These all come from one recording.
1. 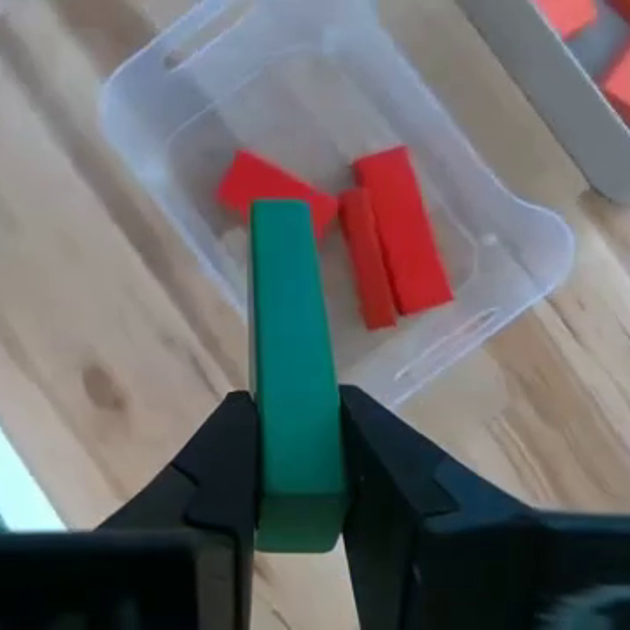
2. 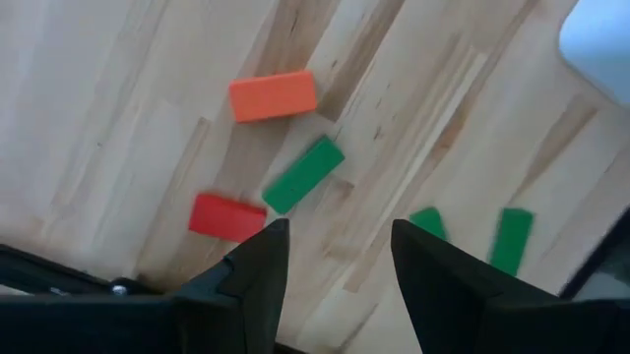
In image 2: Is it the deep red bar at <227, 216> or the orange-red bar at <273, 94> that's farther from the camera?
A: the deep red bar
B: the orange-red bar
A: the deep red bar
